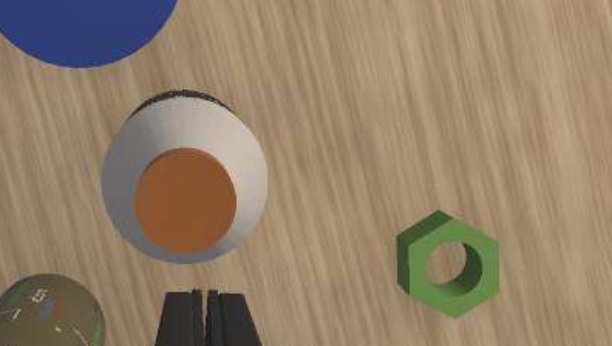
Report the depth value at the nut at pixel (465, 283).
0.382 metres.
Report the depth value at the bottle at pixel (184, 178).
0.239 metres.
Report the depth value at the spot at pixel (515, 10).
0.380 metres.
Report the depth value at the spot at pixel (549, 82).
0.387 metres.
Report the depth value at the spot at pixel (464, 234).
0.370 metres.
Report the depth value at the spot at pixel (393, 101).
0.378 metres.
